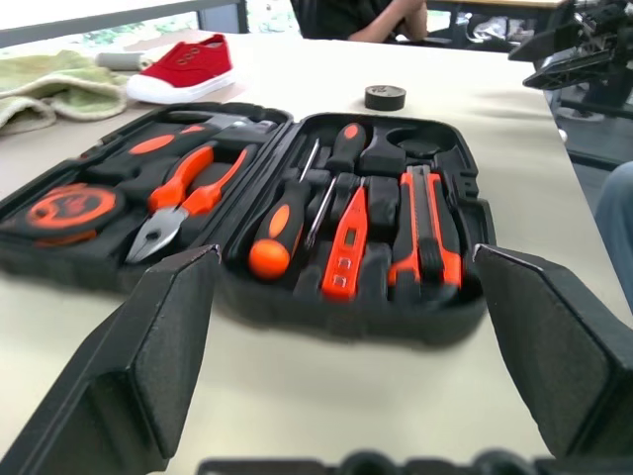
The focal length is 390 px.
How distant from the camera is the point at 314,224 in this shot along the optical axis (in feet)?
0.760

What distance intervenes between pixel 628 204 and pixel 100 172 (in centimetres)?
101.3

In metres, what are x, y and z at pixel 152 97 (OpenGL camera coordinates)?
(-0.193, 0.169, -0.465)

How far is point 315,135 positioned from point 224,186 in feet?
0.421

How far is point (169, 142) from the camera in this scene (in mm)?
314

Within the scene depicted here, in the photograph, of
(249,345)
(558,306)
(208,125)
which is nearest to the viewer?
(558,306)

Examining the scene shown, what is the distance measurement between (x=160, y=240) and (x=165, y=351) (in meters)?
0.162

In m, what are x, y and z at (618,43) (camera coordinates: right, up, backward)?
(0.304, 0.196, -0.386)

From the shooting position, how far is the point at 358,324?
0.588ft

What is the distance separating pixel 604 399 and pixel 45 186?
0.311m

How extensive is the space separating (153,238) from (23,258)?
6.8cm

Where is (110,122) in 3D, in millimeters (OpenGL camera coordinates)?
(-229, 131, -436)

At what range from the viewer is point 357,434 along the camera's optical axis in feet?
0.481

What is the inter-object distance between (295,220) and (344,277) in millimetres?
55

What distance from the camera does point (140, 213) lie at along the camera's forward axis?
0.812ft

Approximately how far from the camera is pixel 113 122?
1.431 ft

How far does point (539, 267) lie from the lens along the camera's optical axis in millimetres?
78

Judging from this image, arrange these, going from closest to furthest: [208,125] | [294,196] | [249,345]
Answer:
[249,345] < [294,196] < [208,125]

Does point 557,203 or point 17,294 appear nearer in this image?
point 17,294

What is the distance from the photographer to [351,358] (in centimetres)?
17.6

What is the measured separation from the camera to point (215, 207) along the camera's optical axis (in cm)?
23.5

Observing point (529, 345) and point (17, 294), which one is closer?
point (529, 345)

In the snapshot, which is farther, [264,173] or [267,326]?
[264,173]
